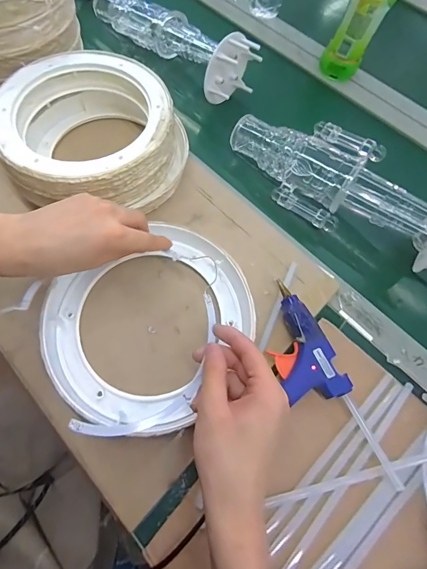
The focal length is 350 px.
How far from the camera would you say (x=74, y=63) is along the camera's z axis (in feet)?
1.30

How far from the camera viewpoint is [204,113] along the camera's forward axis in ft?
1.78

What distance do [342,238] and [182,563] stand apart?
0.40 metres

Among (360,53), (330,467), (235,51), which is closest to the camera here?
(330,467)

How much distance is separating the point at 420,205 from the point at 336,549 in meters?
0.36

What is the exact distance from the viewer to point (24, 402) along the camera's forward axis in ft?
1.43

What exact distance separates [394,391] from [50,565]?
388 mm

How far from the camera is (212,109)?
0.54 metres

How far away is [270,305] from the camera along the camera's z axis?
0.42m

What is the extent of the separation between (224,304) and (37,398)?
0.711ft

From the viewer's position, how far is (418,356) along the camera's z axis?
0.43 meters

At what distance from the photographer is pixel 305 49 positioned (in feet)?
2.04

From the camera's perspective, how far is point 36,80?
38.5 centimetres

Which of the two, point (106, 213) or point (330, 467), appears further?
point (330, 467)

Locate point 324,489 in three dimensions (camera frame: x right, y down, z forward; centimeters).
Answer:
(9.9, 17.9, 36.1)

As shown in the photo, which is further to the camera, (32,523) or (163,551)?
(32,523)

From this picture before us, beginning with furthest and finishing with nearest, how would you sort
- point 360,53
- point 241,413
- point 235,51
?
point 360,53
point 235,51
point 241,413

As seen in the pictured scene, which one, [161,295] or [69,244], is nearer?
[69,244]

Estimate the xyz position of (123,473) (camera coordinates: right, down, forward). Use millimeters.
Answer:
(-85, 170, 357)

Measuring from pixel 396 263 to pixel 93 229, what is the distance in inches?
15.89

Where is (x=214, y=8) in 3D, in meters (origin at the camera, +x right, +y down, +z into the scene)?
(0.003, -0.562, 0.628)

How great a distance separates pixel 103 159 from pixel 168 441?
29.3cm

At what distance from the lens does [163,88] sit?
0.39 metres
